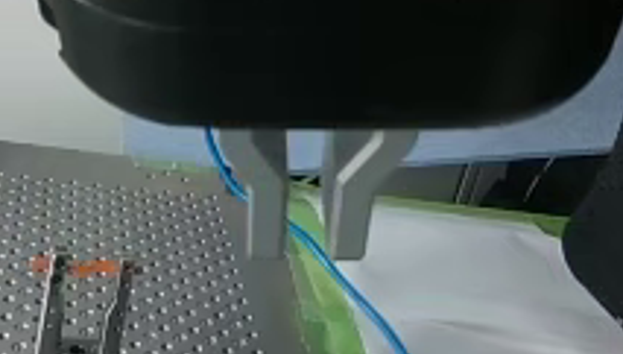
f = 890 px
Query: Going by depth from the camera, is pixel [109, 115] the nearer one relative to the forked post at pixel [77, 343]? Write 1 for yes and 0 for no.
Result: 0
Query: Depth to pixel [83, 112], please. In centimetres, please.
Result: 125 cm
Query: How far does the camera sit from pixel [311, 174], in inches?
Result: 33 in
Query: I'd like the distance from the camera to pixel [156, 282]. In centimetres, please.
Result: 62 cm
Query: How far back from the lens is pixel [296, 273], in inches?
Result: 27 in
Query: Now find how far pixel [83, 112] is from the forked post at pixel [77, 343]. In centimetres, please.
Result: 95 cm
